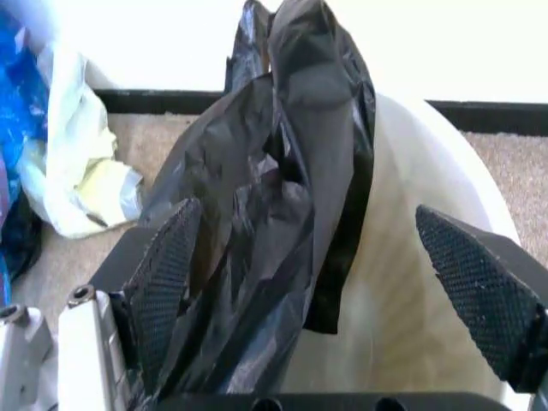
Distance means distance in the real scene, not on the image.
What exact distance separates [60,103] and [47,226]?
19.0 centimetres

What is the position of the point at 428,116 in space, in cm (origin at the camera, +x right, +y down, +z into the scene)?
(12.4, -5.4, 21.6)

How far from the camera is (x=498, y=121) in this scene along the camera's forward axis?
0.48 meters

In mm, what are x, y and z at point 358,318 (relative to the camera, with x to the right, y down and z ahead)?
(131, 123, 414)

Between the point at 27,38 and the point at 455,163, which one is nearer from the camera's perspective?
the point at 455,163

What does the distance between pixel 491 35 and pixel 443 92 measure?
8.7 cm

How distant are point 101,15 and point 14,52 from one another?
16.6 centimetres

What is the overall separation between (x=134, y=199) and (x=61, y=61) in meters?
0.25

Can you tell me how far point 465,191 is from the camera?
0.20 m

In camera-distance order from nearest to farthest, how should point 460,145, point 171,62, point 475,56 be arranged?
1. point 460,145
2. point 475,56
3. point 171,62

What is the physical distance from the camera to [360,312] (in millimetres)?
416

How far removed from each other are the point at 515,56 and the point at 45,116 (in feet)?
2.60

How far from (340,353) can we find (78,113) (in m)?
0.56

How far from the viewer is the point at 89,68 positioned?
0.60 metres

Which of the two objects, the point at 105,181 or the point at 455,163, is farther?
the point at 105,181

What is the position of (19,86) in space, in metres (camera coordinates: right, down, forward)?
(-0.449, -0.162, 0.496)

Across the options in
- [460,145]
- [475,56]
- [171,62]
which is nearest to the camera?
[460,145]

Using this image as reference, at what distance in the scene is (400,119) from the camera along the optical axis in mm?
232

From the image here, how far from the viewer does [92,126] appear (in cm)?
54.4

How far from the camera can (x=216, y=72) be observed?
0.54m

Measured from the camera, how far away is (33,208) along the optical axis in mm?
510

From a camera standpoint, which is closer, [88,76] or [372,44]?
[372,44]

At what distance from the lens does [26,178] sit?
49.0 cm
